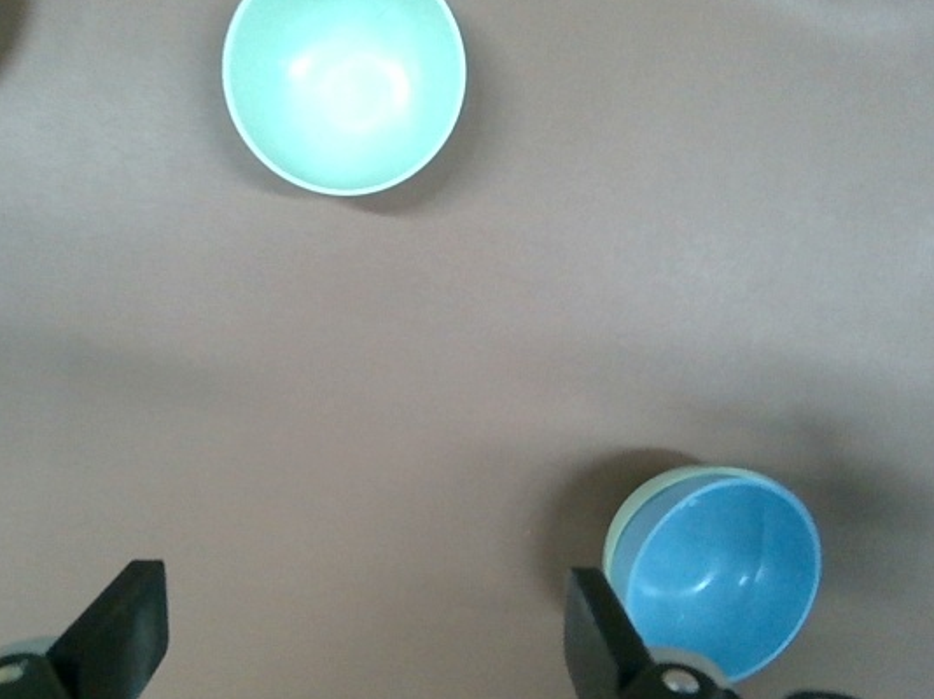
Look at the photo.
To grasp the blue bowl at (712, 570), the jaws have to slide right.
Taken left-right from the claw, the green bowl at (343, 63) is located 3.1cm to the left.
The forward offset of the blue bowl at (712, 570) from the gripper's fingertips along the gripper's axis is 28.2cm.
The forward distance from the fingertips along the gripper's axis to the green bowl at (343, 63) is 27.7cm.
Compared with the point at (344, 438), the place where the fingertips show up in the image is lower.
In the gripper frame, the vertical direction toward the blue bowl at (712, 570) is down.
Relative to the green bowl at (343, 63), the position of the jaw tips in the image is lower.
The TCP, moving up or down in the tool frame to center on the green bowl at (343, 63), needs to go 21.5cm up.
